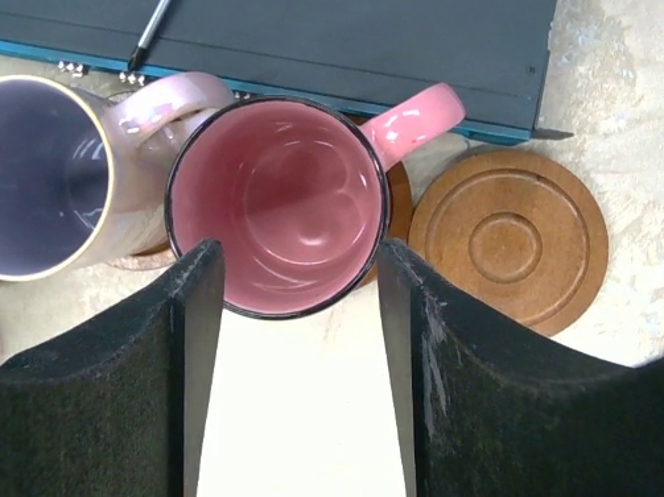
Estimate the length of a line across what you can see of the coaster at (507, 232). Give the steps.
Physical size ~ 10.6 cm
Opposite edges: (435, 181), (601, 281)
Size in pixels = sqrt((601 - 435)**2 + (281 - 181)**2) = 194 px
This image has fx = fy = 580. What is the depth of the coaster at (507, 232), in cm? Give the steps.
Distance = focal length * physical size / size in pixels = 580 * 10.6 / 194 = 31.7 cm
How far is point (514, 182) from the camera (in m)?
0.322
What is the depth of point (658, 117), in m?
0.322
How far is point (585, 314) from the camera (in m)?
0.326
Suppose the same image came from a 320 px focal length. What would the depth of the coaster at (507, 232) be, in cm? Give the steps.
Distance = focal length * physical size / size in pixels = 320 * 10.6 / 194 = 17.5 cm
